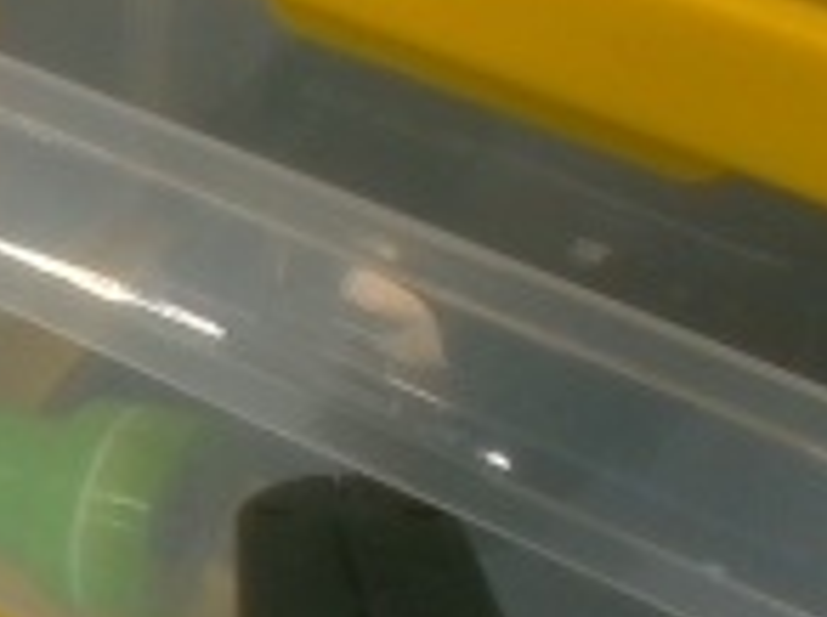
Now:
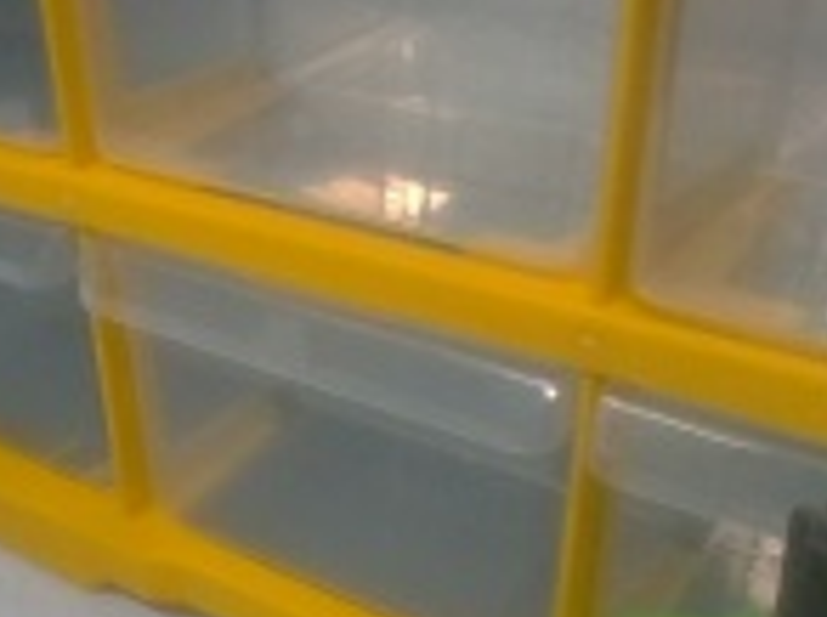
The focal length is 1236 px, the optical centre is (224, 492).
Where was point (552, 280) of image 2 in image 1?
out of view
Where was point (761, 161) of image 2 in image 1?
out of view
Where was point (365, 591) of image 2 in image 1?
out of view
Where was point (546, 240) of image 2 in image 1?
out of view
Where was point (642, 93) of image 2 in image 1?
out of view
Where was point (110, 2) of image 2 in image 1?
out of view
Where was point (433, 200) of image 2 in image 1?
out of view
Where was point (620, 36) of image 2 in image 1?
out of view
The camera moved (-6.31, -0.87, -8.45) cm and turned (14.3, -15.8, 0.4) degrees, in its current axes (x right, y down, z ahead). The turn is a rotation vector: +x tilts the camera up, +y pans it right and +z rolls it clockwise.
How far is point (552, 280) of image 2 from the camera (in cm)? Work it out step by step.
Match in image 1: out of view, so can't triangulate
Depth ≈ 20.9 cm
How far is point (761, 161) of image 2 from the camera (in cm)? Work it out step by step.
Match in image 1: out of view, so can't triangulate
Depth ≈ 17.8 cm
